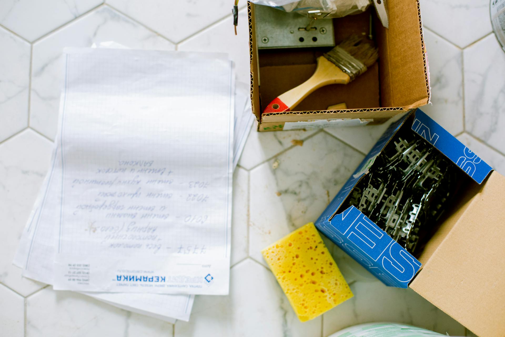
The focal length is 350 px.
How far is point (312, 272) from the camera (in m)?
0.564
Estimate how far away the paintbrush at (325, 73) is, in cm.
54.5
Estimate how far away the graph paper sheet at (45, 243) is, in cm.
58.0
